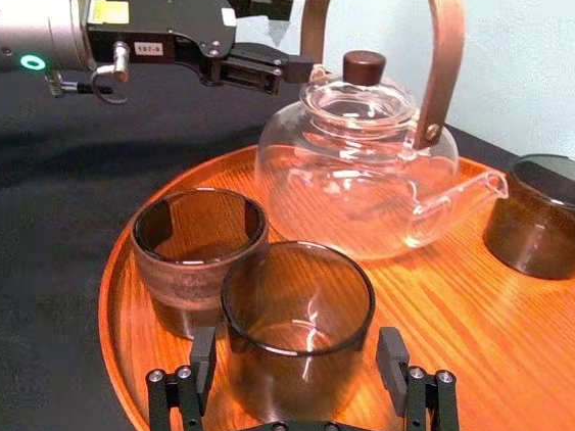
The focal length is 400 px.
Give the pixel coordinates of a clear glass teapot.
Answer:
(352, 162)

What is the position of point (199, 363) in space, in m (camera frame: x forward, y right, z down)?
(0.156, -0.034, 0.058)

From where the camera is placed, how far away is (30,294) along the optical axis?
0.251 metres

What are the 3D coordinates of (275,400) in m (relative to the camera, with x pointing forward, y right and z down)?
(0.167, -0.005, 0.078)

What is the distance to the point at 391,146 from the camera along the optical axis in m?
0.240

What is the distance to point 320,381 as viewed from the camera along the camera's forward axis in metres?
0.157

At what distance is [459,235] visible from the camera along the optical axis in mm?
299

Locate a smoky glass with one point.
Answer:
(296,325)

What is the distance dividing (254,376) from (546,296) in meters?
0.197

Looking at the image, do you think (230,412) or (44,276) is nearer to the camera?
(230,412)

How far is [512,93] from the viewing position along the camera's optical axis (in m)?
0.418

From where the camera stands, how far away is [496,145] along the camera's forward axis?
0.442 m

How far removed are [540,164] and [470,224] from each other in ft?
0.210

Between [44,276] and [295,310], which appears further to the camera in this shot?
[44,276]

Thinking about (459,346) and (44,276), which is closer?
(459,346)

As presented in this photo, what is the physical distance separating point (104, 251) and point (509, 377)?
0.264 m

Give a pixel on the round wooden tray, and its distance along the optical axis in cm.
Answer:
[526,355], 21.6 cm

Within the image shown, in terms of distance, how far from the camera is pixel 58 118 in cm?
47.8

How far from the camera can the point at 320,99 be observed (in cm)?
26.1

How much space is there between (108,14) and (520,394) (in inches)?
13.11
